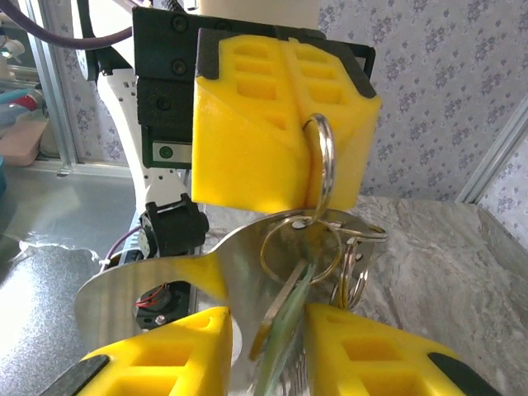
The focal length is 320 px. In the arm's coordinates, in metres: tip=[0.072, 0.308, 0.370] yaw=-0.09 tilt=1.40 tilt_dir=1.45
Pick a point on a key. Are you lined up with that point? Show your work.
Key: at (280, 326)
Where the gripper would land if it went straight down: (268, 320)
Error right in the picture: about 0.002 m
Error up in the picture: about -0.006 m
Picture right, in the arm's axes = (cos(yaw), sin(yaw)) = (cos(-0.09), sin(-0.09)) = (0.996, -0.090)
Picture up, in the arm's axes = (-sin(yaw), cos(yaw)) = (0.090, 0.996)
Move = error right * picture right + error up * picture up = 0.002 * (0.996, -0.090) + (-0.006) * (0.090, 0.996) = (0.001, -0.006) m
Target = tip + move = (0.072, 0.308) + (0.001, -0.006) = (0.073, 0.302) m
Length of the move = sqrt(0.001^2 + (-0.006)^2) = 0.006 m
Lined up (within 0.02 m)? 0.006 < 0.02, so yes
